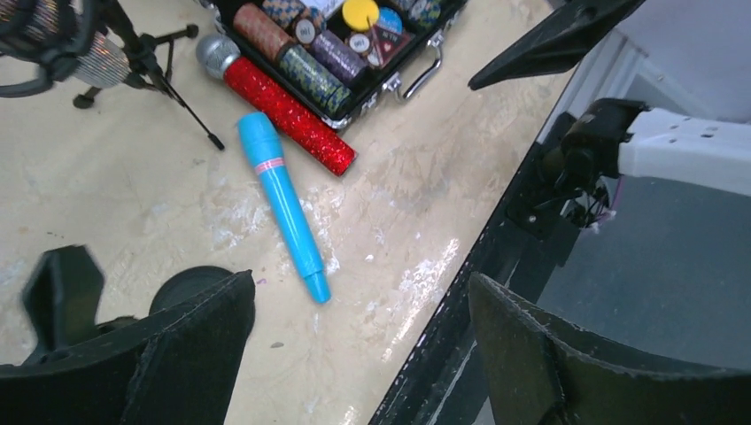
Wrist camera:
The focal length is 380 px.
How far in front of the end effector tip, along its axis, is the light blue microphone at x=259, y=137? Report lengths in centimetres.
About 27.6 centimetres.

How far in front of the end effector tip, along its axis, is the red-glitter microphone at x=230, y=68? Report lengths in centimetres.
About 34.7 centimetres.

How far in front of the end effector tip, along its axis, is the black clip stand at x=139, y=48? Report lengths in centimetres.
About 28.7 centimetres.

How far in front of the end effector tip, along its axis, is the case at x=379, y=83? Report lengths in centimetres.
About 36.8 centimetres.

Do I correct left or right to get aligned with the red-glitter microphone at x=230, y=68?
Left, I think.

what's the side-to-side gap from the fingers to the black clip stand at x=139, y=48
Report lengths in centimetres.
Should be 22.8 centimetres left.

